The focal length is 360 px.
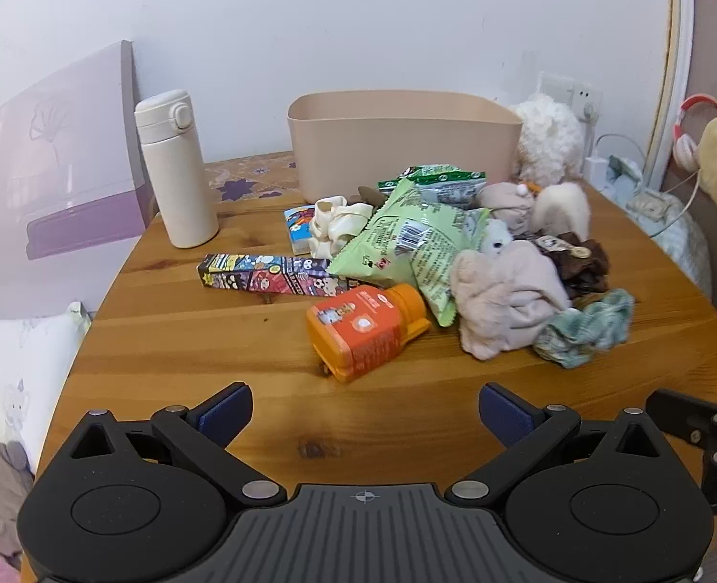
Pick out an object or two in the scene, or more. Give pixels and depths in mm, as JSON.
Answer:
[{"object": "orange bottle", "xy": [362, 337], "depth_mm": 230}, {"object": "patterned long box", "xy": [267, 273], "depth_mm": 305}, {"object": "pink fluffy cloth", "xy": [505, 299], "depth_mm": 220}, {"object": "beige bin", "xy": [405, 142], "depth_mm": 365}, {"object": "cream flask", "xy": [174, 166], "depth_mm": 316}, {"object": "green scrunchie", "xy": [586, 328], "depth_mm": 193}]

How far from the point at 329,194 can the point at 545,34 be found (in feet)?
1.84

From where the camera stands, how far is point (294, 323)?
28.8 cm

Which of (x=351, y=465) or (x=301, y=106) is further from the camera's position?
(x=301, y=106)

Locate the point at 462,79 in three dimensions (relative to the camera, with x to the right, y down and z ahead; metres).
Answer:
(0.193, -0.398, 0.559)

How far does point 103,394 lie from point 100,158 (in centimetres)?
49.5

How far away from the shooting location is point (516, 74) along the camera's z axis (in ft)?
1.79

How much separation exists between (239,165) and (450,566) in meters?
0.65

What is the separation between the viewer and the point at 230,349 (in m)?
0.27

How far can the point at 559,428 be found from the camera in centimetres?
7.7

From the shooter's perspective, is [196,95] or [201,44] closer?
[201,44]

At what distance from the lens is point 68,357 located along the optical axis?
1.860 ft

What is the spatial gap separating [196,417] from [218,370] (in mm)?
169

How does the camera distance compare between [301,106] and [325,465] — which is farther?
[301,106]

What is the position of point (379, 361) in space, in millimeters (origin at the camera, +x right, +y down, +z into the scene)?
(15, 49, 249)

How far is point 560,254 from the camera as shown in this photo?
244 mm

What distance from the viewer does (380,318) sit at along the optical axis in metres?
0.24

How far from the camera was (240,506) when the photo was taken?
0.184 ft
